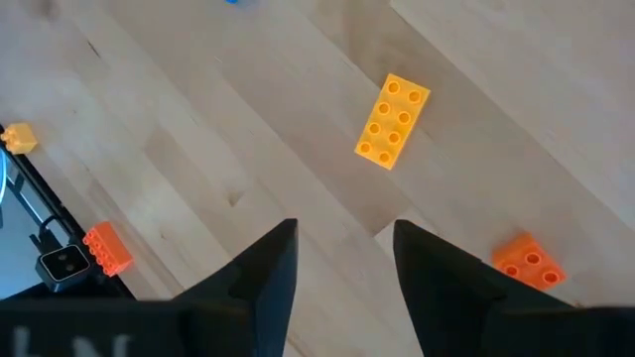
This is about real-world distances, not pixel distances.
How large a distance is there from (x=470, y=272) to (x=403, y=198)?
20.3 centimetres

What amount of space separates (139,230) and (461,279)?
430mm

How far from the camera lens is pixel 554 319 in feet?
0.141

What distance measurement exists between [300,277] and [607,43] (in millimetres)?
298

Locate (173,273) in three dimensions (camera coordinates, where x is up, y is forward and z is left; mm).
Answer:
(-121, 400, 179)

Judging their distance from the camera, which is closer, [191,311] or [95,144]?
[191,311]

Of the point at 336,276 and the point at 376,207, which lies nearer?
the point at 376,207

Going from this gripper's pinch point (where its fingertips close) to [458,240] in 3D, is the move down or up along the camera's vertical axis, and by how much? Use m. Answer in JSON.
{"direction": "down", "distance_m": 0.033}

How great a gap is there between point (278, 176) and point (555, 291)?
0.242m

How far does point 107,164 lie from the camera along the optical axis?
40.6cm

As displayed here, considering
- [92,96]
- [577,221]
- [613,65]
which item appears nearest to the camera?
[613,65]

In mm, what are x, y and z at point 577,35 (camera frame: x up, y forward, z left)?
(89, 202, -166)

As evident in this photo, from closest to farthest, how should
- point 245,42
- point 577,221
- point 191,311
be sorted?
point 191,311 < point 577,221 < point 245,42

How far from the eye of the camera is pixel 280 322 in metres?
0.079

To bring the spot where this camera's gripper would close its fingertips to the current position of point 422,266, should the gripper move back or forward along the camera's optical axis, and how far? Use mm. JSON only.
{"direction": "back", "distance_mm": 27}

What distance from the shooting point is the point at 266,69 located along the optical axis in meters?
0.293

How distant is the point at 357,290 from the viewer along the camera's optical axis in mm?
302

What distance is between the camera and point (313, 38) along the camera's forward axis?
10.63 inches

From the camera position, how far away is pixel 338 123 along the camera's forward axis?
27.6 cm

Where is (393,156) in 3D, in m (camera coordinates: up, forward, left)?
(0.015, 0.247, -0.059)

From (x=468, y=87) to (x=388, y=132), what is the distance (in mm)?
65

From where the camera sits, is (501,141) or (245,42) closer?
(501,141)

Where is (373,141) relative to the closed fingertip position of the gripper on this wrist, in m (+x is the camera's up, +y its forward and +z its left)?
(0.045, 0.141, -0.033)

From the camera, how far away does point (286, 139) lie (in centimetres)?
29.9

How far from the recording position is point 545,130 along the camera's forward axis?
0.219 m

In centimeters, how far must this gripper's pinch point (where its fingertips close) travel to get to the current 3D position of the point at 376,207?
17.4

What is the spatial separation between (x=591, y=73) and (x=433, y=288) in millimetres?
215
